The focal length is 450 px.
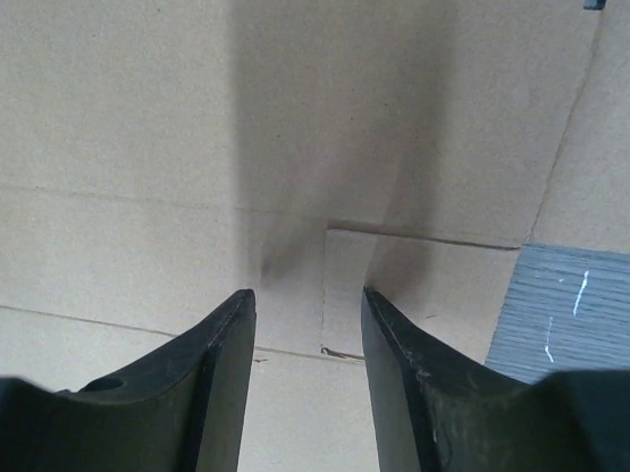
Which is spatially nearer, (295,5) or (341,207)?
(295,5)

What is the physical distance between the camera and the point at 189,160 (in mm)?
137

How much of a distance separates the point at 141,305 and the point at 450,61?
0.460 feet

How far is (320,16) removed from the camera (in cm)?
10.9

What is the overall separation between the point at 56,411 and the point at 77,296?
0.16 m

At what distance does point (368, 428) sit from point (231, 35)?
158 millimetres

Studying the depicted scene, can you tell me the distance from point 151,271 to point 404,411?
0.12 metres

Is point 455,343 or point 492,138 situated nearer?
point 492,138

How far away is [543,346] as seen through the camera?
14.9 centimetres

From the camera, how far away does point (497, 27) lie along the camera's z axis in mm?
104

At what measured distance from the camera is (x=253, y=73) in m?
0.12

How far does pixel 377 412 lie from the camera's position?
0.368 feet

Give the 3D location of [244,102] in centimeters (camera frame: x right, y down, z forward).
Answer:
(-2.0, -3.7, 12.4)

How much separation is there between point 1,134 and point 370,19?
124 mm

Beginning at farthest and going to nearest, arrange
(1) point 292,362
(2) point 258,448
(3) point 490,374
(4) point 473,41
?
1. (2) point 258,448
2. (1) point 292,362
3. (4) point 473,41
4. (3) point 490,374

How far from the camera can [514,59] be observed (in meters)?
0.11

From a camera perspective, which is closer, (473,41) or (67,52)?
(473,41)

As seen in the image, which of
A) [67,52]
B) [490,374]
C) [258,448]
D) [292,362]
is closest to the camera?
[490,374]

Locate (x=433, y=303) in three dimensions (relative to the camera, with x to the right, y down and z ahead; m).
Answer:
(0.039, 0.022, 0.147)

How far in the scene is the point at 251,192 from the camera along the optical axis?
0.454ft

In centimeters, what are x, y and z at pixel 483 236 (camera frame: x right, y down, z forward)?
(4.9, 0.0, 13.1)

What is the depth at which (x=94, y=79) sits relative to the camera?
129 mm
